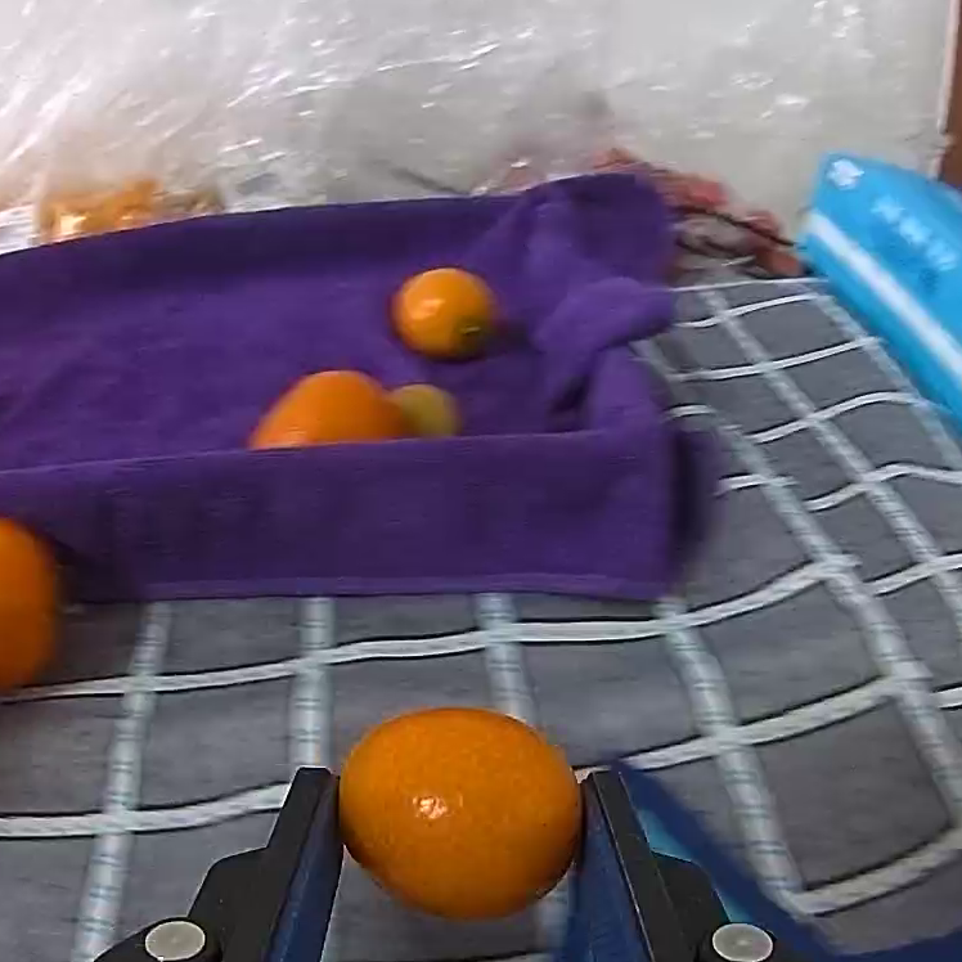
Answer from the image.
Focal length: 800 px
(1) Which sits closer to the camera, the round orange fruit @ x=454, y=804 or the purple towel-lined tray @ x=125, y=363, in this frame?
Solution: round orange fruit
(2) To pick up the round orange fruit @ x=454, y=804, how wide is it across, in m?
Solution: 0.034
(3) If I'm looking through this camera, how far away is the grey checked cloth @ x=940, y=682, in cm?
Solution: 15.9
